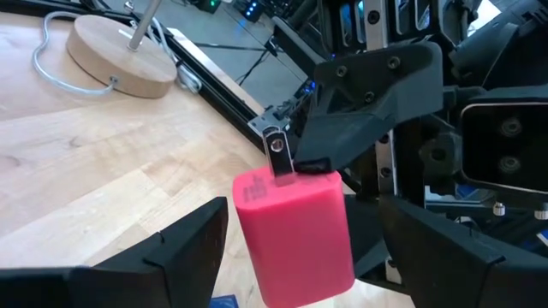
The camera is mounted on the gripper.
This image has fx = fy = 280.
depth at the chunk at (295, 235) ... 0.084 metres
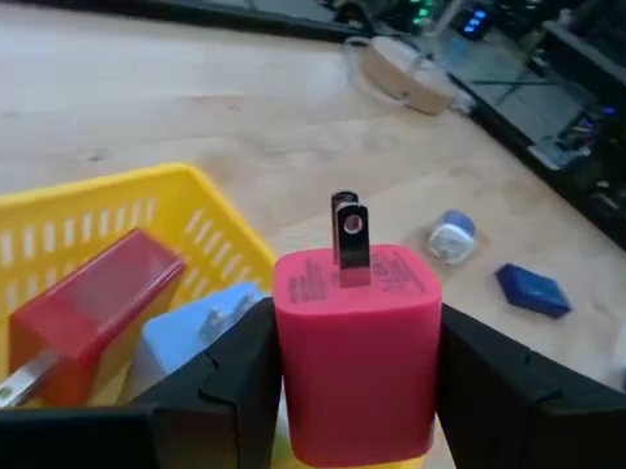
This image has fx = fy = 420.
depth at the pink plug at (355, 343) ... 0.079 metres
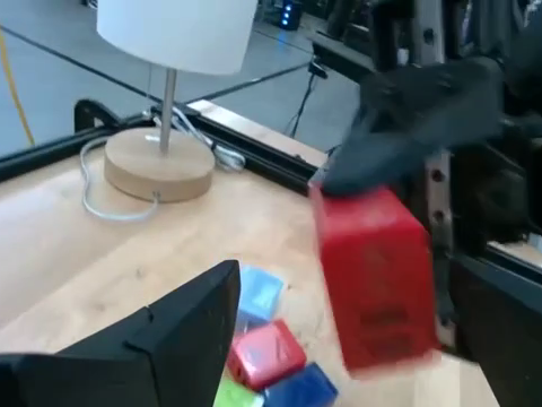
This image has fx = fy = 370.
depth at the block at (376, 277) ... 0.093 metres
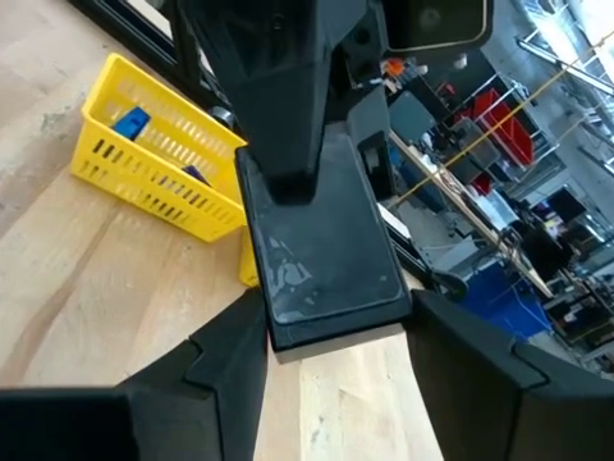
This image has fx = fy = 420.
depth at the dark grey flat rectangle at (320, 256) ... 0.096 metres
